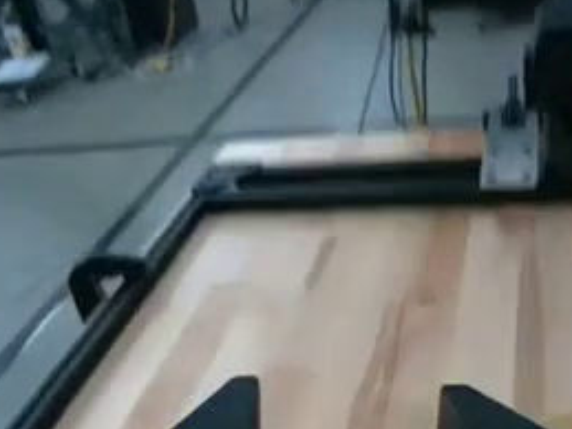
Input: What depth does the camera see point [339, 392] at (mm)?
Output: 481 mm
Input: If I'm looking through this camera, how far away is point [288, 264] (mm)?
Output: 638 mm
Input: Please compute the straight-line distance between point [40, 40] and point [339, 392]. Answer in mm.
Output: 4426 mm
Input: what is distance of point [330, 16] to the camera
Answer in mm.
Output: 4644 mm
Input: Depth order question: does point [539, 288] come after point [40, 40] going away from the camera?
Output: No
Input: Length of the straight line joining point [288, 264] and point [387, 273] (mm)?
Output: 94 mm
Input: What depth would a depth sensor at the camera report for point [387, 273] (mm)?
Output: 595 mm
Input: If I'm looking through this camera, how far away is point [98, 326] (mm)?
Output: 578 mm
